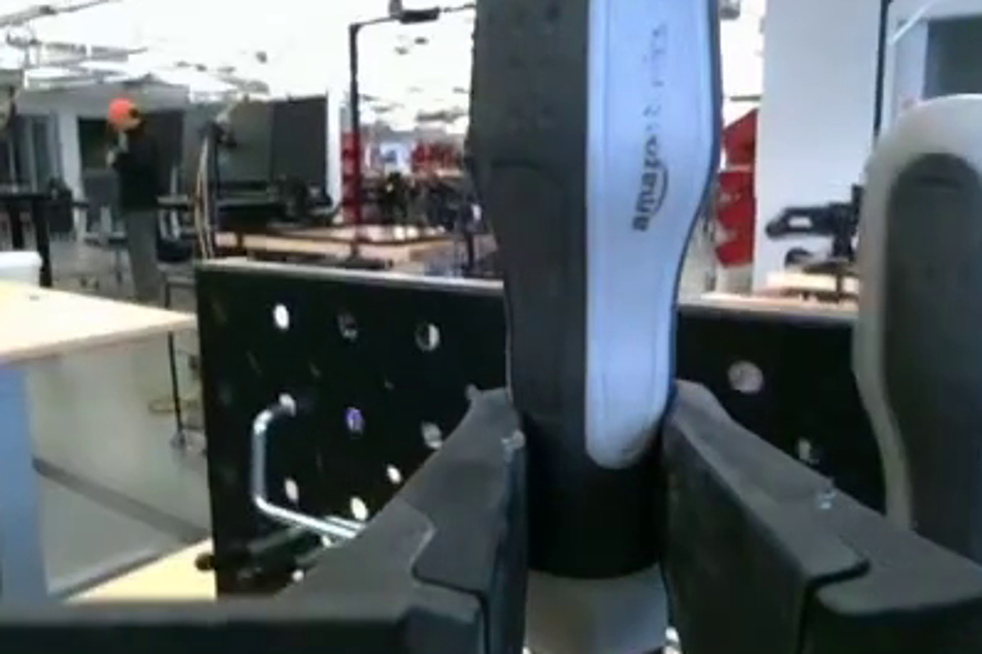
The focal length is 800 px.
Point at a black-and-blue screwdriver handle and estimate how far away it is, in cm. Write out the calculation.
Location: (593, 80)
Endpoints: (489, 217), (694, 217)
Span in pixels = 694 - 489 = 205 px
Actual span: about 2.2 cm
Distance from the camera = focal length * actual span / span in pixels = 800 * 2.2 / 205 = 8.6 cm
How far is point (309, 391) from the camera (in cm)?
21.7
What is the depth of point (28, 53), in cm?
460.4
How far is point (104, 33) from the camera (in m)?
4.755
